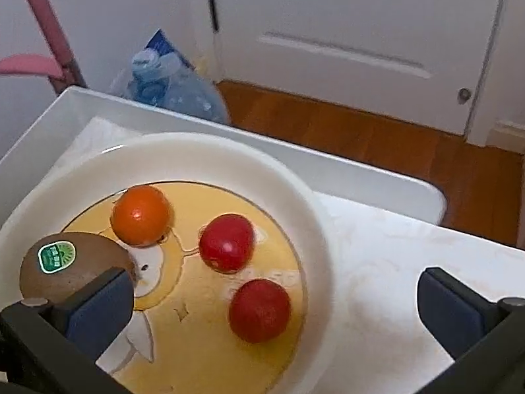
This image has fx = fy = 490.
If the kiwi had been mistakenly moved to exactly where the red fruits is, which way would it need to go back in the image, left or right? Left
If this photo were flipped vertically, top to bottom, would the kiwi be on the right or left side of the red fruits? Left
